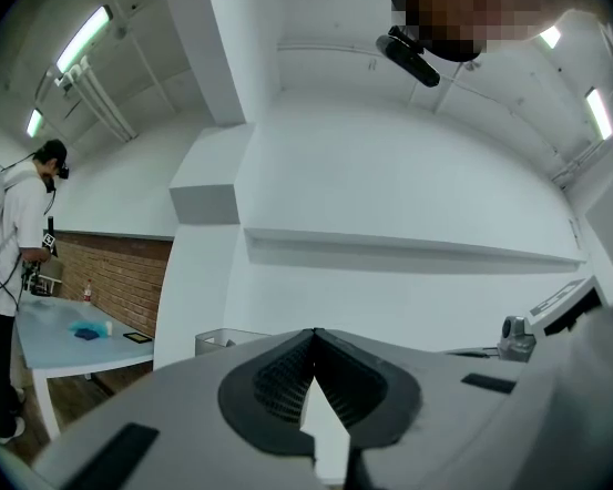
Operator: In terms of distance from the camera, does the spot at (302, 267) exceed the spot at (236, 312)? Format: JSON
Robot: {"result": true}
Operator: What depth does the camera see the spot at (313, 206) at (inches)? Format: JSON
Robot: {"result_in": 32.5}
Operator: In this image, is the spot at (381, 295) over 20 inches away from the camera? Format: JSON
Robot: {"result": true}
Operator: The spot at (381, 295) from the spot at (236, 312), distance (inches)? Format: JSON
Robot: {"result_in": 29.0}
